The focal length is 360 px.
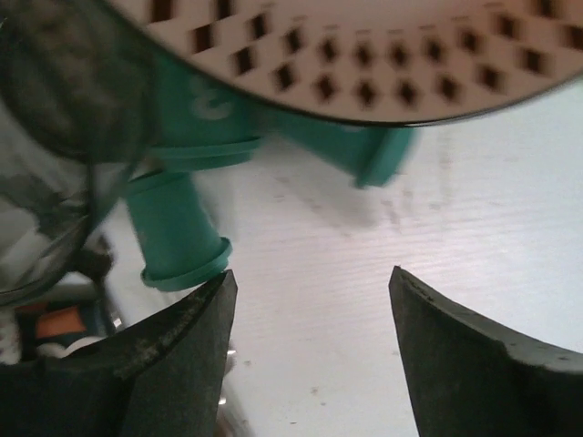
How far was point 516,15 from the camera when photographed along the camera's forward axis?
10.1cm

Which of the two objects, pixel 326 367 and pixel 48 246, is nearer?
pixel 48 246

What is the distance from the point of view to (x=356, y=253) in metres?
0.161

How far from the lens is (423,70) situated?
0.102 meters

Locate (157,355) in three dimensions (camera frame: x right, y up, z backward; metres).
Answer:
(-0.027, -0.027, -0.070)

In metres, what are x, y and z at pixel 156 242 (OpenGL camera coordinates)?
(-0.050, -0.008, -0.131)

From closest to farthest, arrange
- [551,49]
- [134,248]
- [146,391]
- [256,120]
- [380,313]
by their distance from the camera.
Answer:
[146,391] < [551,49] < [256,120] < [134,248] < [380,313]

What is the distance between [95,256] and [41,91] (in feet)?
0.231

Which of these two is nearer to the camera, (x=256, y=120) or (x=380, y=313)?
(x=256, y=120)

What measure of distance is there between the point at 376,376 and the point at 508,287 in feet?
0.286

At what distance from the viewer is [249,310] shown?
0.177 m

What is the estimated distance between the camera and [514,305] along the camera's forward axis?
180mm

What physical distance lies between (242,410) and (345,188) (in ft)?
0.517

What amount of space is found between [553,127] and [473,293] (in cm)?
8.3

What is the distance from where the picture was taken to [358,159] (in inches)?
4.34

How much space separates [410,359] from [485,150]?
3.34 inches

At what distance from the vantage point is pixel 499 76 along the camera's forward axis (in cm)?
9.8

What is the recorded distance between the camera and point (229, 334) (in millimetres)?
131

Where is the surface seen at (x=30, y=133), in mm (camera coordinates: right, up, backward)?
(-91, 30, -123)

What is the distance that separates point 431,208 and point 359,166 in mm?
56

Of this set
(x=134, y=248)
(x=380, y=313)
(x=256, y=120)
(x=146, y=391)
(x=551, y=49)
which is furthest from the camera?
(x=380, y=313)

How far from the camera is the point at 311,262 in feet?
0.535

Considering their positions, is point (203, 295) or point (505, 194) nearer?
point (203, 295)
